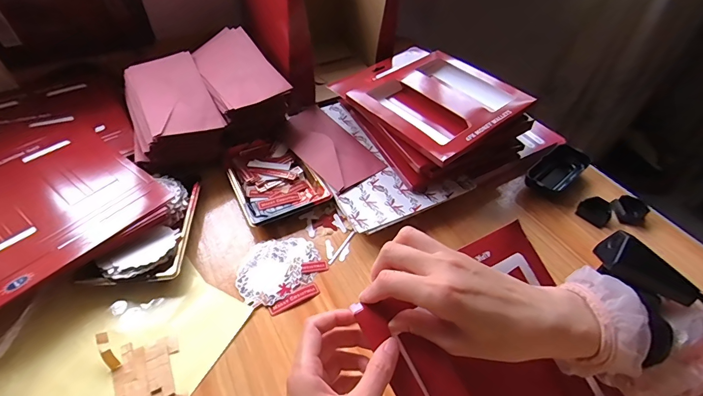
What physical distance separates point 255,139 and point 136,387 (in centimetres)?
35.5

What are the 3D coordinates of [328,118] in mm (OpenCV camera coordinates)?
(-36, -126, 599)

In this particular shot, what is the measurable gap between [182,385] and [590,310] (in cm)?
35.8

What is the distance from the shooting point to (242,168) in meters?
0.545

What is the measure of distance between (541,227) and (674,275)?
0.206m

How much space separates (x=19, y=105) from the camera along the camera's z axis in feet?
1.968

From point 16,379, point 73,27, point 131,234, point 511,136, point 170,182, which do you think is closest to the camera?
point 16,379

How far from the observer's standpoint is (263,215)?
0.501 m

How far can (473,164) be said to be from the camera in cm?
54.5

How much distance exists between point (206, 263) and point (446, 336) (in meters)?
0.300

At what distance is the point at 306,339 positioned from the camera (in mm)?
295

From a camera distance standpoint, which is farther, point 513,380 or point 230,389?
point 230,389

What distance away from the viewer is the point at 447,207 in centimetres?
53.0

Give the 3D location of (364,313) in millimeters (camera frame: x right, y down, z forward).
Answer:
(10, 95, 312)

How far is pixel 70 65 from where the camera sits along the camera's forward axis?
66.3cm

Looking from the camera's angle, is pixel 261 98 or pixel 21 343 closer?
pixel 21 343

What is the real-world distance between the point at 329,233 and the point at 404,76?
280 millimetres

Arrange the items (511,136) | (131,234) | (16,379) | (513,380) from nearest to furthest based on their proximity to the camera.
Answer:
1. (513,380)
2. (16,379)
3. (131,234)
4. (511,136)

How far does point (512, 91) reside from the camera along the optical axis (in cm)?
55.3

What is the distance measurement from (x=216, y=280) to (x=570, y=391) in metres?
0.370

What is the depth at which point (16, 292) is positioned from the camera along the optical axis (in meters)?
0.366

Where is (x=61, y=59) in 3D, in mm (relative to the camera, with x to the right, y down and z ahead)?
(-506, -241, 656)

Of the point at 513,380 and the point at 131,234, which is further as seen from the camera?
the point at 131,234
